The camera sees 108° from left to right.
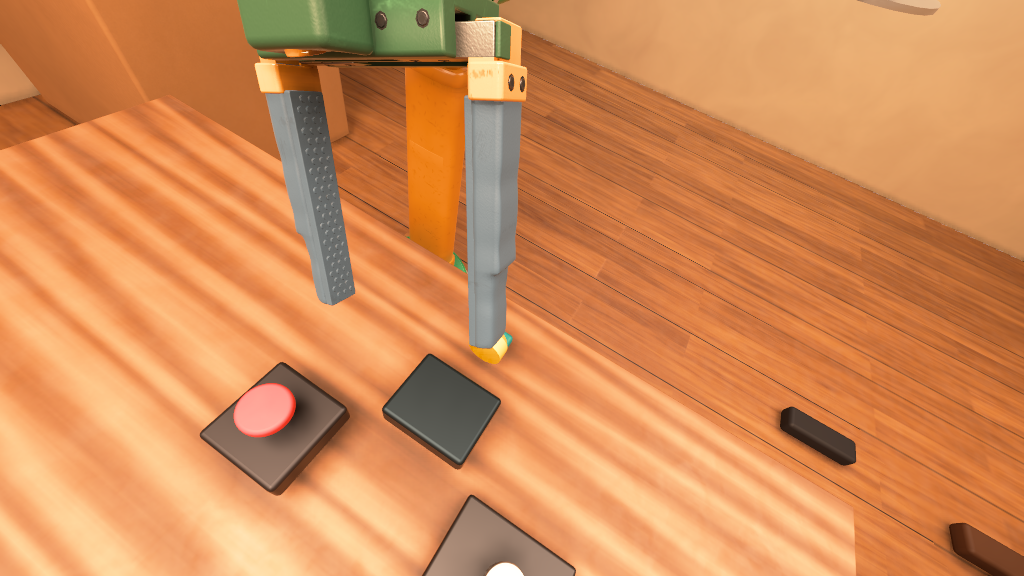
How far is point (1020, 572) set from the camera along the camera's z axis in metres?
1.174

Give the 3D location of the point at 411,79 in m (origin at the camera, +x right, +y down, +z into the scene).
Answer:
(-0.207, -0.430, 0.783)

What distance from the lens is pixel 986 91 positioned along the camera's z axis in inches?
81.43

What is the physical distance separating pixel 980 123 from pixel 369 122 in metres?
3.398

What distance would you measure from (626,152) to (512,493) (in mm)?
2245

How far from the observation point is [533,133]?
219.7cm

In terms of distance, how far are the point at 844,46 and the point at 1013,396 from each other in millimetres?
1996

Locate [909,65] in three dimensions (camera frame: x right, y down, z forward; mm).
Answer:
(2247, -1258, 2147)

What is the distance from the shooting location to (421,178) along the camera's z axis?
0.964 meters

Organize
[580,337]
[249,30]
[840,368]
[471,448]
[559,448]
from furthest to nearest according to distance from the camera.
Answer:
[840,368] → [580,337] → [559,448] → [471,448] → [249,30]

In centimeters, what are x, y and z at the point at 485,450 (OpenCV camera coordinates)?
(-2.9, 18.0, 42.1)

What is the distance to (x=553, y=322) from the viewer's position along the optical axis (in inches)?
57.15

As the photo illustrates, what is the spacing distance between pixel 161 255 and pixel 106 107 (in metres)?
1.363

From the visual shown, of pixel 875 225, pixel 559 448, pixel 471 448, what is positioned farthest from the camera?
pixel 875 225

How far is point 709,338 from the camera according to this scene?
1557 millimetres

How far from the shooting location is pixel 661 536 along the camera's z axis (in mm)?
405

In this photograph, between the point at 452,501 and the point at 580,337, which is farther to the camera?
the point at 580,337

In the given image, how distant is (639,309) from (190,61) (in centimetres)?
174.2

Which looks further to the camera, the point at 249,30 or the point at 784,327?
the point at 784,327

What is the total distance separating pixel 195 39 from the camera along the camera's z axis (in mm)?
1132

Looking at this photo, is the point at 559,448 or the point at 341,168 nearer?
the point at 559,448

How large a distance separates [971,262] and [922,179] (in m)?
0.578

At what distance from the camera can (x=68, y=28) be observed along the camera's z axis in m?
1.052
